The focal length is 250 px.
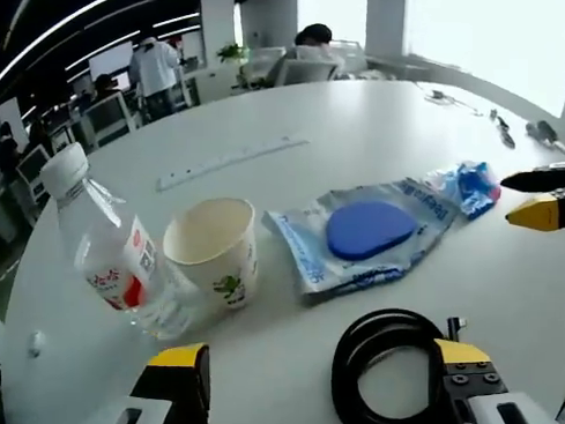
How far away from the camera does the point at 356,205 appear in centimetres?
28.3

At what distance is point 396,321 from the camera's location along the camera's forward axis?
16.9 centimetres

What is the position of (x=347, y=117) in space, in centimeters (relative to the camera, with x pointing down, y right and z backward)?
(-24.8, 15.9, -58.4)

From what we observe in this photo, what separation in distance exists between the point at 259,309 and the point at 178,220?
10.5 centimetres

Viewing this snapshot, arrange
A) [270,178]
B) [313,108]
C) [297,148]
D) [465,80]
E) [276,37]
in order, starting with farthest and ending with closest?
1. [276,37]
2. [465,80]
3. [313,108]
4. [297,148]
5. [270,178]

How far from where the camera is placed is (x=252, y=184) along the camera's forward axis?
0.365 metres

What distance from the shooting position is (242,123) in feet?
1.982

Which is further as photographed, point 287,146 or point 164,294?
point 287,146

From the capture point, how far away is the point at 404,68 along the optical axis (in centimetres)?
172.2

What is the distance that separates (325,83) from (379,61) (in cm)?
157.6

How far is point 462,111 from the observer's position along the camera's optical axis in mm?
722

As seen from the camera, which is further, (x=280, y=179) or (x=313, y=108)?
(x=313, y=108)

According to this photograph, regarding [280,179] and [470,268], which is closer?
[470,268]

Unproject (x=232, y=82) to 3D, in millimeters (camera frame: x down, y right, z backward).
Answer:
(-1678, -674, -2815)

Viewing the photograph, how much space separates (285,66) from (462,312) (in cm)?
147.3

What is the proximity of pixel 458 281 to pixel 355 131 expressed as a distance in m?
0.396

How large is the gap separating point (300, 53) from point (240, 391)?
161.7 cm

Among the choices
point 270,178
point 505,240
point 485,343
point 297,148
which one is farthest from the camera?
point 297,148

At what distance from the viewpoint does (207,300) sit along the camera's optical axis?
0.218 m

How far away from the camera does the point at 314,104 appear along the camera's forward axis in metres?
0.689

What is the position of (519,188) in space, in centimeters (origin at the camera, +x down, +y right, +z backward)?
(-3.6, 24.6, -16.7)

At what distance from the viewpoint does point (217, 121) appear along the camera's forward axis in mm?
650

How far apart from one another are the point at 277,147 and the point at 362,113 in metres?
0.300
